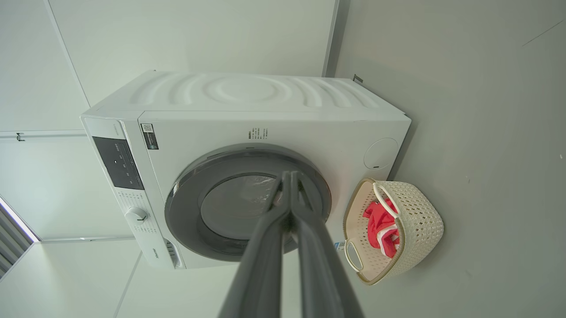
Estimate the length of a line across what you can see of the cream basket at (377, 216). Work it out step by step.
True size ≈ 22.4 cm
Edge pixels: (356, 188), (414, 266)
Size in the image = √((414 - 356)² + (266 - 188)²) = 97 px
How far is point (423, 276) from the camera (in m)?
0.53
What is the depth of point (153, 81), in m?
0.55
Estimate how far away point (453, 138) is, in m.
0.47
